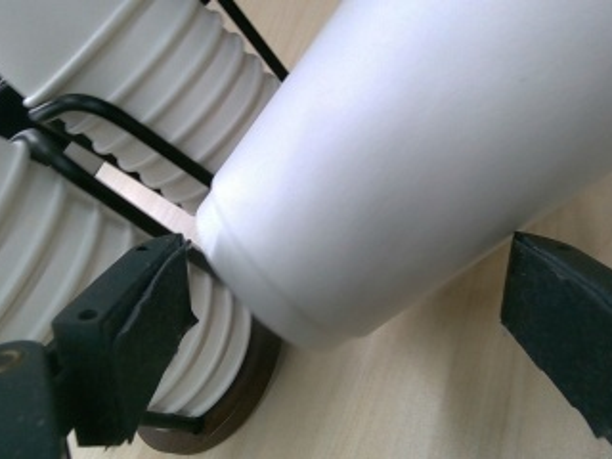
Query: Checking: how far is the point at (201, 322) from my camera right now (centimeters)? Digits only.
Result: 18.0
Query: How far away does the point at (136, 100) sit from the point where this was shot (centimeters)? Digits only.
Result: 16.5
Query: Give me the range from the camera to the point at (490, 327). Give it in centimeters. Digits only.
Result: 15.1
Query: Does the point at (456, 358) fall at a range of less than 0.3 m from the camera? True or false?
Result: True
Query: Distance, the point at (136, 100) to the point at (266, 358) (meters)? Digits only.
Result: 0.127
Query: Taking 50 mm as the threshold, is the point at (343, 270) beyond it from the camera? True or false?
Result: True
